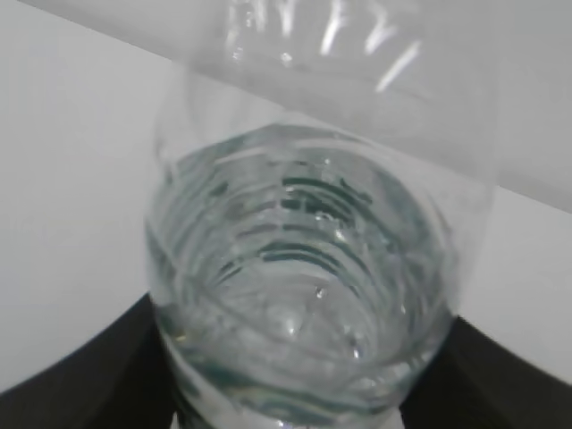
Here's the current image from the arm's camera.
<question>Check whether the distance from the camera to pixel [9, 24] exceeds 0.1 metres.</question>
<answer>Yes</answer>
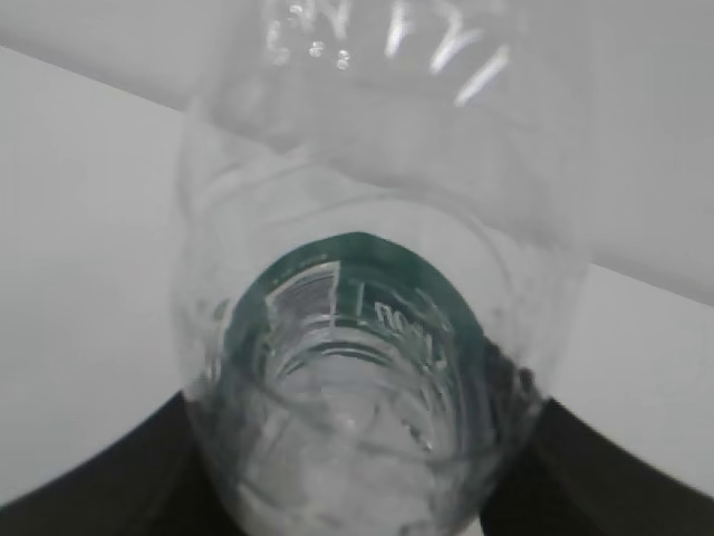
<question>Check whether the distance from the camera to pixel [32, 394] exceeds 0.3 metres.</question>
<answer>No</answer>
